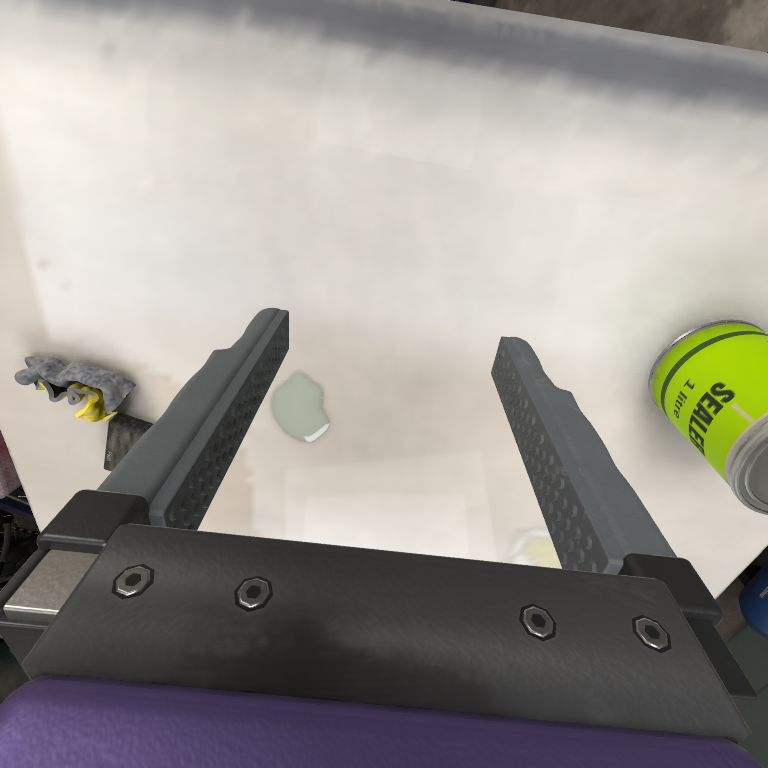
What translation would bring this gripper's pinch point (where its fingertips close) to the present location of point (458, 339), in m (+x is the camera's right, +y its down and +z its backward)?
(0.072, -0.029, -0.264)

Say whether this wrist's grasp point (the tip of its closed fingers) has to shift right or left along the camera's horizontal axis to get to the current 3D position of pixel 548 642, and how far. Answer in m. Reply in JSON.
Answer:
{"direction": "right", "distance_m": 0.017}

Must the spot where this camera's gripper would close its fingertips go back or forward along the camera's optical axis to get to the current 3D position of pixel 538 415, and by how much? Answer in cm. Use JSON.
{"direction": "back", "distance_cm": 4.8}

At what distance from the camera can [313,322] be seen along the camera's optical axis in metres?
0.428

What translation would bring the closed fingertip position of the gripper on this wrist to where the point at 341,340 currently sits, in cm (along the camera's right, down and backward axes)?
(-4.7, -2.8, -27.0)

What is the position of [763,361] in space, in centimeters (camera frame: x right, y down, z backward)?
(30.7, -1.8, -34.6)

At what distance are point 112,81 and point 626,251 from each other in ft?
1.458

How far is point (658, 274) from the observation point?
389 mm

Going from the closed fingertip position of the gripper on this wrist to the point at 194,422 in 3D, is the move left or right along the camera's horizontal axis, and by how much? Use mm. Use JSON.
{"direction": "left", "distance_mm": 47}

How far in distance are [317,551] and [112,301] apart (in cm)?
46.1

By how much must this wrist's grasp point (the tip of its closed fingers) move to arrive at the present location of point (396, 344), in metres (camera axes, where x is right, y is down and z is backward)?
(0.009, -0.024, -0.269)

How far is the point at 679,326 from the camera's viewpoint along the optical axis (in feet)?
1.358

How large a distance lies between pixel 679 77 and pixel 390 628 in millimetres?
444

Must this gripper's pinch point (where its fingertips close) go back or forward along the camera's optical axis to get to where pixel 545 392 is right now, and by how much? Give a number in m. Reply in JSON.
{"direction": "back", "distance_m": 0.039}

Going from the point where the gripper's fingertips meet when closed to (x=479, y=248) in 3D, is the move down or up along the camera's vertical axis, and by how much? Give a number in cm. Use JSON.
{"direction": "up", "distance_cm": 10.5}

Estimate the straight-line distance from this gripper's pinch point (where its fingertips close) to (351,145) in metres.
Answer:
0.254

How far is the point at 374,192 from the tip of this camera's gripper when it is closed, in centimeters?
24.5

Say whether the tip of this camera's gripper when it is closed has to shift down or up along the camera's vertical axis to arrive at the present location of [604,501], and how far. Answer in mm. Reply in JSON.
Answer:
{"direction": "down", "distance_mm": 41}

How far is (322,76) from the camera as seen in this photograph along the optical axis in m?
0.327

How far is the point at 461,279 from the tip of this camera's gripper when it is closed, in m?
0.255
